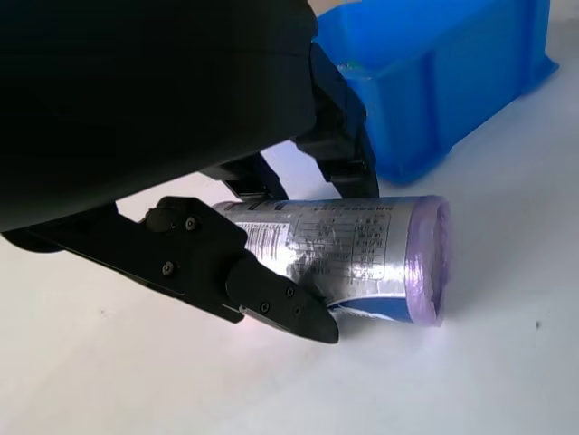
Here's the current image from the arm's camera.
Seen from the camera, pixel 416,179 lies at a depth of 232 millimeters.
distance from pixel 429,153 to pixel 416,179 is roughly 20 millimeters
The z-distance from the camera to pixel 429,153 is 235 millimeters.
